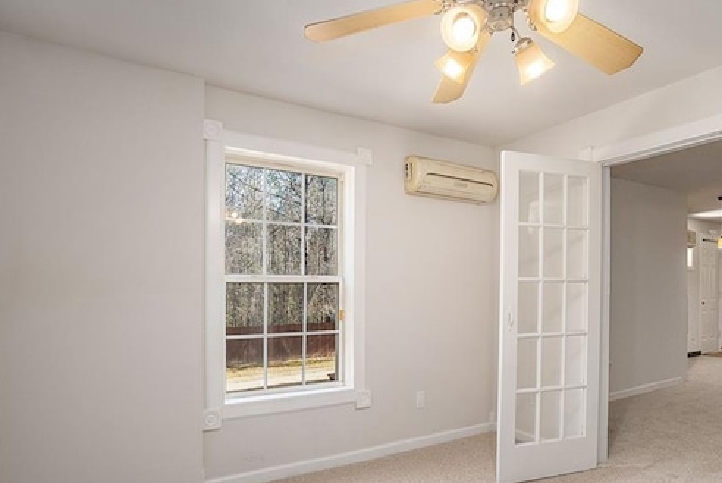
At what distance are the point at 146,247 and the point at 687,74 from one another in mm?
3166

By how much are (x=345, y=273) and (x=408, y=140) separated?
1152 mm

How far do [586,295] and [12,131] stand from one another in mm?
3370

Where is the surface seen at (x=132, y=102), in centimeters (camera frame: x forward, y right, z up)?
(262, -123, 75)

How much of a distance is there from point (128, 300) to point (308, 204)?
4.25ft

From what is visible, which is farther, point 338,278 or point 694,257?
point 694,257

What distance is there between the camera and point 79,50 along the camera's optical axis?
2.51 meters

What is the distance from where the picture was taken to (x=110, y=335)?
2.47m

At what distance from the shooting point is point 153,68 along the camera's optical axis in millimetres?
2672

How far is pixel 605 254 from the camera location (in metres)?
3.06

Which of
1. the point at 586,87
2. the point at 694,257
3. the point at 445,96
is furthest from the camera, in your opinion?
the point at 694,257

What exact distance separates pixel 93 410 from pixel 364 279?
5.76ft

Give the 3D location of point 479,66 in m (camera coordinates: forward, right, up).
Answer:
(2.53, 0.65, 0.95)

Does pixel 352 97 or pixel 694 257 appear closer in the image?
pixel 352 97

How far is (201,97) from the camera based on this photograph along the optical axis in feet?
9.13

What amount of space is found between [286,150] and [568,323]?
2240 millimetres

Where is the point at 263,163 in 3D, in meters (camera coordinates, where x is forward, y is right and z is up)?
(3.14, -0.64, 0.51)

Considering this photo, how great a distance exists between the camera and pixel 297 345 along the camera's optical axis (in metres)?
3.15

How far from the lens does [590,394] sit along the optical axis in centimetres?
289

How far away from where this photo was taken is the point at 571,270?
10.1 feet

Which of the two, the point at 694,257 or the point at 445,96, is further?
the point at 694,257

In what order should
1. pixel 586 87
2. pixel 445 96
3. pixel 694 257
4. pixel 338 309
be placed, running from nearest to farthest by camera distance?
pixel 445 96 < pixel 586 87 < pixel 338 309 < pixel 694 257

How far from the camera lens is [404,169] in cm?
350
